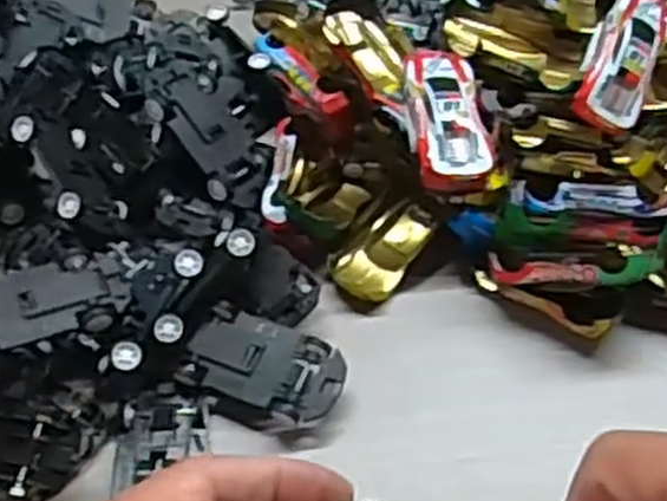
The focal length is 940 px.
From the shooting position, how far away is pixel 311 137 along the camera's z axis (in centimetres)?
40.4

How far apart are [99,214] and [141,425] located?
3.28 inches

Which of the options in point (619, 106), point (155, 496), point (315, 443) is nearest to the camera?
point (155, 496)

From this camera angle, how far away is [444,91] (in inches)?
14.20

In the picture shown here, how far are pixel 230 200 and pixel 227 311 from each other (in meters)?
0.049

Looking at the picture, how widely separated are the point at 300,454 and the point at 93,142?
0.154 metres

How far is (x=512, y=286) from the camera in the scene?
13.86 inches

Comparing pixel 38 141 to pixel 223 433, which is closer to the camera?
pixel 223 433

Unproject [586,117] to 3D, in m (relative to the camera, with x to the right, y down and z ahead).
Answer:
(0.102, -0.053, 0.370)

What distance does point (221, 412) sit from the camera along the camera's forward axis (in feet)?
1.109

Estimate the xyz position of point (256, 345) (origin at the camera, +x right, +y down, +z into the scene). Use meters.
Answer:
(-0.026, 0.033, 0.335)

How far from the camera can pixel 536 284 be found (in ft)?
1.117

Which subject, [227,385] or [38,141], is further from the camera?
[38,141]

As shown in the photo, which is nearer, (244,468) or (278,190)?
(244,468)

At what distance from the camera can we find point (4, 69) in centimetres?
40.3

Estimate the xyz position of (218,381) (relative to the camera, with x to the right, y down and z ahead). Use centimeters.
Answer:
(-3.9, 4.5, 33.3)

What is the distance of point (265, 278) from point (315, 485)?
0.104m

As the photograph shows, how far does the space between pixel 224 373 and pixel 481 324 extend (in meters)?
0.099

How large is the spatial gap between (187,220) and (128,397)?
0.071 meters

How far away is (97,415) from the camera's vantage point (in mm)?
335

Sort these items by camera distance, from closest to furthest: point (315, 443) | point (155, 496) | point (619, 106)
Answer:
point (155, 496) → point (315, 443) → point (619, 106)

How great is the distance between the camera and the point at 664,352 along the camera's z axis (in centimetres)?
35.1

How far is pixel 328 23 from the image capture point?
0.401 m
